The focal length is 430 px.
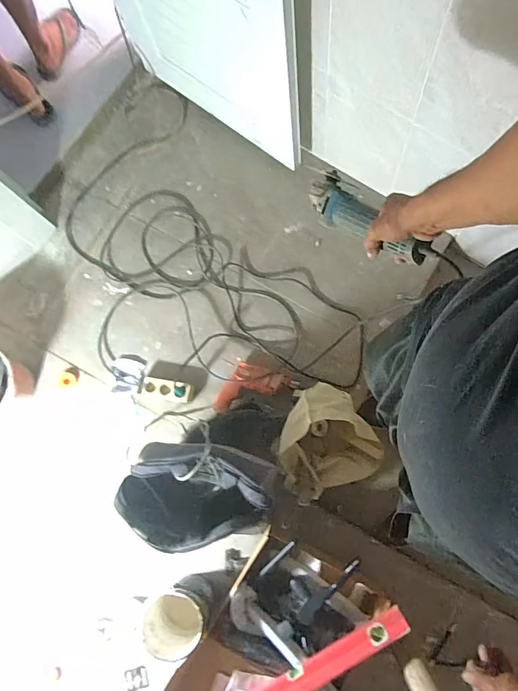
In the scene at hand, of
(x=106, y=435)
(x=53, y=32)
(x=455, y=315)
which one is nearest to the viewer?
(x=455, y=315)

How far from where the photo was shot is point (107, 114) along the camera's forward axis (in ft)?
5.119

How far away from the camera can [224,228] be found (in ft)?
4.778

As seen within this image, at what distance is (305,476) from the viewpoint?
1.175m

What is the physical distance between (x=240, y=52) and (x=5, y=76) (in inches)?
32.26

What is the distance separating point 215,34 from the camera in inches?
45.41

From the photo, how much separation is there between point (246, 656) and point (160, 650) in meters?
0.211

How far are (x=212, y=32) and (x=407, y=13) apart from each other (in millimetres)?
537

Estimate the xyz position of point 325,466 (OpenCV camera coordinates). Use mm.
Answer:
(200, 347, 1182)

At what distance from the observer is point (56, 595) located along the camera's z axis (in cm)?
117.4

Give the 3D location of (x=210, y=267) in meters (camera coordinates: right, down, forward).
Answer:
(-0.135, -0.240, 1.423)

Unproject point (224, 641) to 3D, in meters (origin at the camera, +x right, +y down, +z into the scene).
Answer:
(-0.074, 0.754, 1.073)

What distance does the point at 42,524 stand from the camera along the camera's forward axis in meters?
1.257

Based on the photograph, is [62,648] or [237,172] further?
[237,172]

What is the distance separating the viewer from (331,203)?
2.388 ft

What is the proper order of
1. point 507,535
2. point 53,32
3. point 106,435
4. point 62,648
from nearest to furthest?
point 507,535 < point 62,648 < point 106,435 < point 53,32

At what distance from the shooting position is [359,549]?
116.6cm

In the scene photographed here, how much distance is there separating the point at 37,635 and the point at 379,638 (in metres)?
0.827

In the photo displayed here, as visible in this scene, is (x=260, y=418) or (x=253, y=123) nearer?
(x=260, y=418)

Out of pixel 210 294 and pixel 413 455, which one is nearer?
pixel 413 455

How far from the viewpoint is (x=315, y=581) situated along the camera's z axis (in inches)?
44.15

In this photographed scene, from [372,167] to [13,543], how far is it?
57.42 inches

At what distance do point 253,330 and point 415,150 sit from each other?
2.244ft
